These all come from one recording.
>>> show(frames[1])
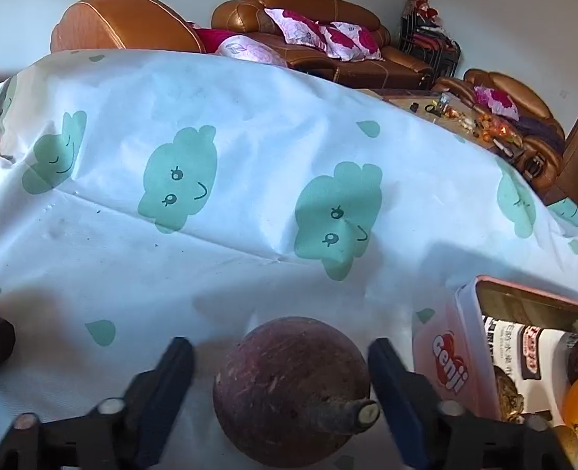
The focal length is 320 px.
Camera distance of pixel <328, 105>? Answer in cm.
~17cm
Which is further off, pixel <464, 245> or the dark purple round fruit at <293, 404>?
pixel <464, 245>
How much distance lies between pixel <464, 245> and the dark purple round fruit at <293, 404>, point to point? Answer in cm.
~14cm
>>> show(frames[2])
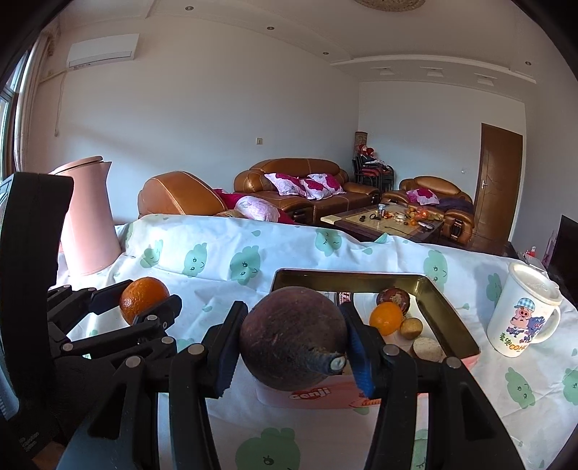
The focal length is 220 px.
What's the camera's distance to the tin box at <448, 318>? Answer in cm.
~19cm
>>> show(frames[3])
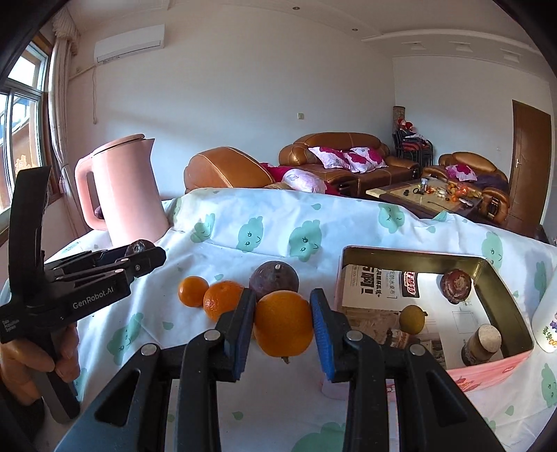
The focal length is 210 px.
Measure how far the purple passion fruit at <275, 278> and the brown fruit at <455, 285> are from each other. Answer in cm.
~20cm
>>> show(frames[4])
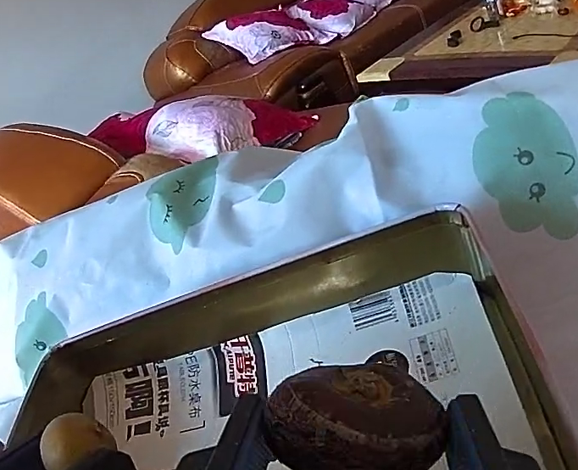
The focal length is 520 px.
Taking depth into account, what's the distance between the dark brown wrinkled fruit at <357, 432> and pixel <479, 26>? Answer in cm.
~177cm
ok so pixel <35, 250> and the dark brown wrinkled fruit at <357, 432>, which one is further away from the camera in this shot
pixel <35, 250>
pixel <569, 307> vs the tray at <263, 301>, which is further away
the tray at <263, 301>
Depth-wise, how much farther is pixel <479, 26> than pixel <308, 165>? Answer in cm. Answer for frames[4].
~134cm
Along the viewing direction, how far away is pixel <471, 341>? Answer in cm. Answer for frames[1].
~10cm
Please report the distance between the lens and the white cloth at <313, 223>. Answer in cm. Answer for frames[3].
~29cm
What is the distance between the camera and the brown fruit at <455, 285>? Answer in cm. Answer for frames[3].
~18cm
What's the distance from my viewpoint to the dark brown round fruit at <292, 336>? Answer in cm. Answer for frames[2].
~8cm
